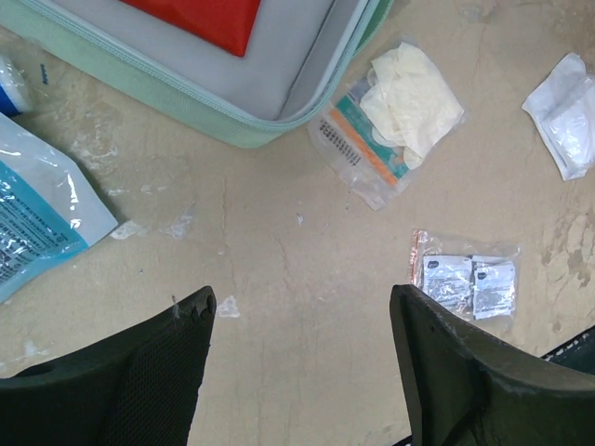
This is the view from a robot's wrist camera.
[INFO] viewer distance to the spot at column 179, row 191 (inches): 11
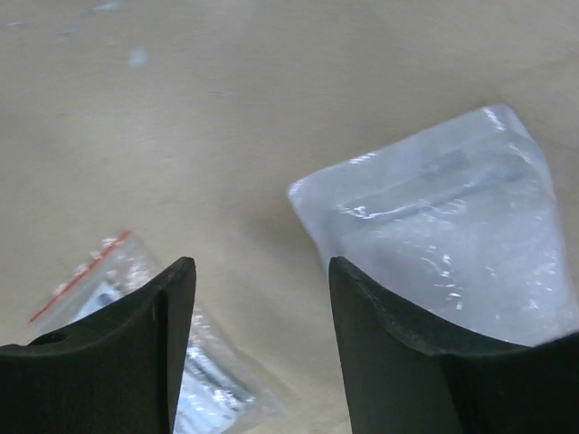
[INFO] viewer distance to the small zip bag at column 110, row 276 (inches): 8
